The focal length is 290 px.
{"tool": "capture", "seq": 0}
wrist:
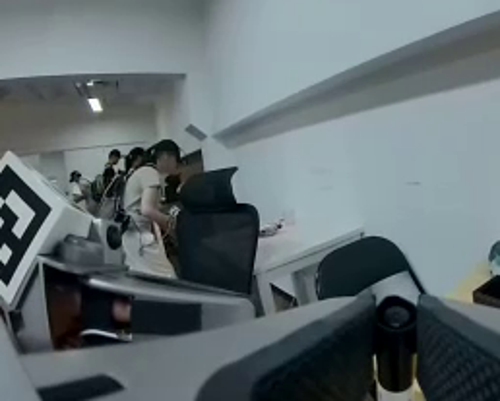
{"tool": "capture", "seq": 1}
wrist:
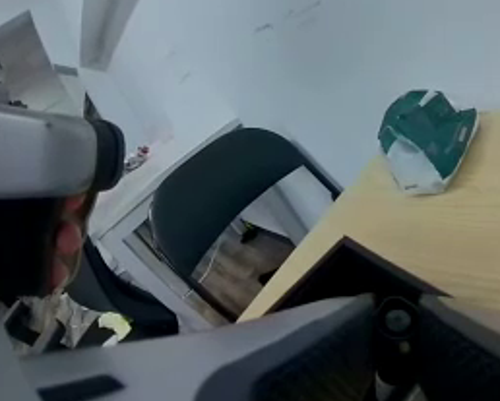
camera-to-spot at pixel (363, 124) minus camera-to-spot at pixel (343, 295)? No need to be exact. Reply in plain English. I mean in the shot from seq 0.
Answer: 0.2 m farther.
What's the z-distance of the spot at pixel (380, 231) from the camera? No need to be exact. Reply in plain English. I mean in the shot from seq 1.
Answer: Roughly 0.3 m from the viewpoint.
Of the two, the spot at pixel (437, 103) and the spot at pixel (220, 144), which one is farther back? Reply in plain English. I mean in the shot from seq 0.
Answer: The more distant is the spot at pixel (220, 144).
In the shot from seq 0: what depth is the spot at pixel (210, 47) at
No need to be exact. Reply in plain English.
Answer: The depth is 2.9 m.
